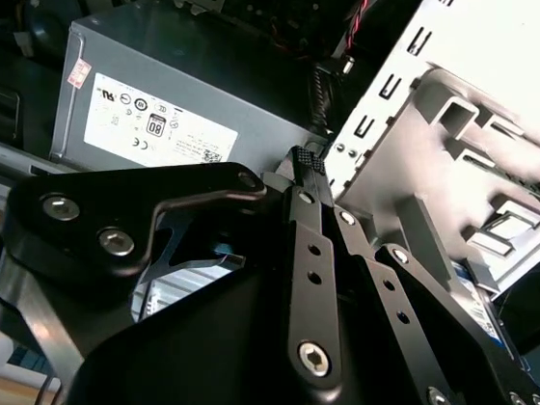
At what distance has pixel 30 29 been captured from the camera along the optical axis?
1.054 feet

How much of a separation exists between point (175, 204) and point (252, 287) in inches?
1.06

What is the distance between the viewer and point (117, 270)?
6.9cm

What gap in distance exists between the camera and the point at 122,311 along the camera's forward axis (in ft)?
0.239

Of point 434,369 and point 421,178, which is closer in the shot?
point 434,369

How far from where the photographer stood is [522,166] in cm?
37.2

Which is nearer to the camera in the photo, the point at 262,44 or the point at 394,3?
the point at 394,3

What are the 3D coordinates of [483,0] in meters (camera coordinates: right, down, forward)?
(0.174, -0.164, 0.301)

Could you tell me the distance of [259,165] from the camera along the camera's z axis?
0.217 m

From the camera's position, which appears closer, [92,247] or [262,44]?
[92,247]

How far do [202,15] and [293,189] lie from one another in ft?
0.701

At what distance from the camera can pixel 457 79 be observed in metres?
0.331

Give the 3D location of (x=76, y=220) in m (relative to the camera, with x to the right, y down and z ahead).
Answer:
(-0.037, 0.003, 0.074)

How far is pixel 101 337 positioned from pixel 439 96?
0.323 meters

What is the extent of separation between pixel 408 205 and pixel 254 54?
231mm

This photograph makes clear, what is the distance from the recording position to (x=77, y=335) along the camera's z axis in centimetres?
6.6

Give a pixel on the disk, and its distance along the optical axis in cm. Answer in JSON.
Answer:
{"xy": [484, 310], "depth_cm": 38.4}

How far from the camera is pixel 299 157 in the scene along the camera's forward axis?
15.8 cm
